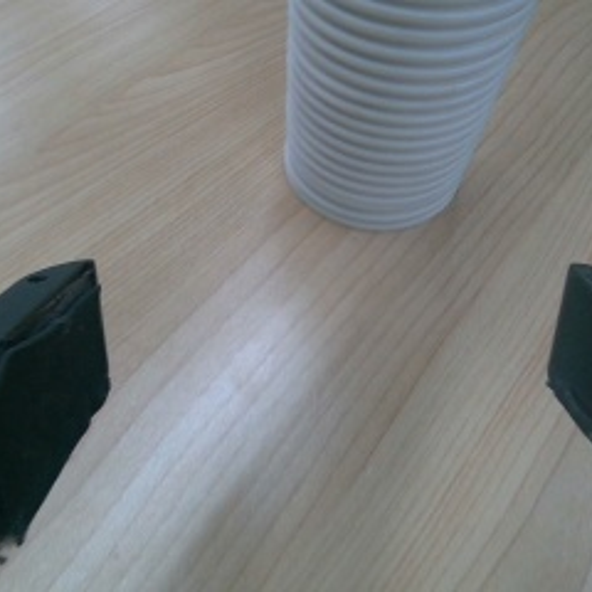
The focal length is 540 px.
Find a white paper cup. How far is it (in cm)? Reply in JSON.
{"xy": [398, 65], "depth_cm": 15.2}
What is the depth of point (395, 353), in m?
0.179
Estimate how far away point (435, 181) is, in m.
0.193
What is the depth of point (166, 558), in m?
0.146
